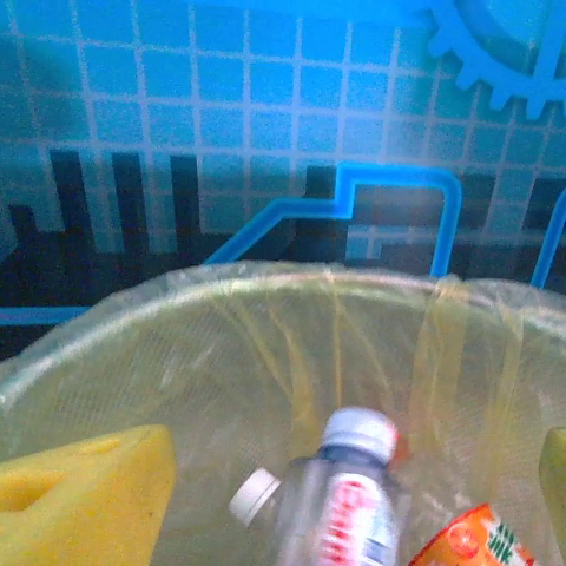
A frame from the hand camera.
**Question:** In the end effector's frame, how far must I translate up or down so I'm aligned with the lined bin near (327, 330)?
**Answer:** 0.068 m down.

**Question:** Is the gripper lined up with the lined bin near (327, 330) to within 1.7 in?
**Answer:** No

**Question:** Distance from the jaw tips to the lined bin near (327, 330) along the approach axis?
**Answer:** 0.149 m forward.

